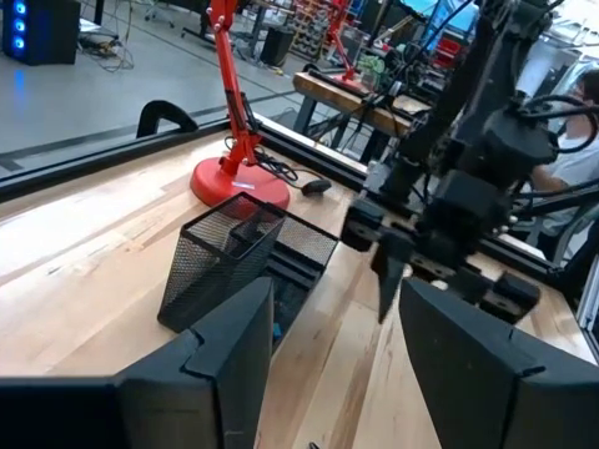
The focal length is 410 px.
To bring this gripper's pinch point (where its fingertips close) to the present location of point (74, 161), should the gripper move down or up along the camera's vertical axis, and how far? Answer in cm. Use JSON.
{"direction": "up", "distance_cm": 9.7}

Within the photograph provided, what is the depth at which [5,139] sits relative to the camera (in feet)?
6.756

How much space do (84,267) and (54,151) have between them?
2.094 metres

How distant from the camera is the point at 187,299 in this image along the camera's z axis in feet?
1.104

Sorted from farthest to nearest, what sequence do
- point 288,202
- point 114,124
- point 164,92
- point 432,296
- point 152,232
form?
point 164,92 > point 114,124 > point 288,202 > point 152,232 > point 432,296

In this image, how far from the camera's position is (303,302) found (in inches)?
17.40

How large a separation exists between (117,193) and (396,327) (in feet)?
1.227

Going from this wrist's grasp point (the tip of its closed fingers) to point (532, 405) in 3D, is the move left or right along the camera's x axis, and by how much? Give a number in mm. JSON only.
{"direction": "right", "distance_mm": 21}

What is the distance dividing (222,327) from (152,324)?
0.307 meters

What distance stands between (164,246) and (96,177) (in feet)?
0.492

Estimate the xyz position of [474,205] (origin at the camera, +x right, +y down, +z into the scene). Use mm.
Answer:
(154, -17, 351)

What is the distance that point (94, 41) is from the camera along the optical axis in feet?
11.726

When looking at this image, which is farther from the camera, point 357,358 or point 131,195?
point 131,195

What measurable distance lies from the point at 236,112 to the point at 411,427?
444mm

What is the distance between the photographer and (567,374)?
5.8cm

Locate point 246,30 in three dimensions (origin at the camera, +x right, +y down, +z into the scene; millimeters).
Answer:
(-712, -2610, 5447)

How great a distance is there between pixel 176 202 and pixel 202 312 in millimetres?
231

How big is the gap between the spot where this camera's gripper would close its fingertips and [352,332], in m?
0.345

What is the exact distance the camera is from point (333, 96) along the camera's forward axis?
1.720 meters

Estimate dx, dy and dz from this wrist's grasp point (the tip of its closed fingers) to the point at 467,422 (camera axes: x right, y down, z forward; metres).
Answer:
(0.019, 0.016, -0.036)

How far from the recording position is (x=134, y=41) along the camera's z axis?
14.843 feet

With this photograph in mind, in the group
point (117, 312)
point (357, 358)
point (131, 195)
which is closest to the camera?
point (117, 312)

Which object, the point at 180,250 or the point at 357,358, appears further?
the point at 357,358

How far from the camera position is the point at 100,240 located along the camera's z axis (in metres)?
0.419

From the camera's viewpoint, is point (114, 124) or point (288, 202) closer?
point (288, 202)

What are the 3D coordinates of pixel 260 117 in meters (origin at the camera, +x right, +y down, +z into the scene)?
(-0.089, -0.243, 0.927)

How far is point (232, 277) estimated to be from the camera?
32.3 cm
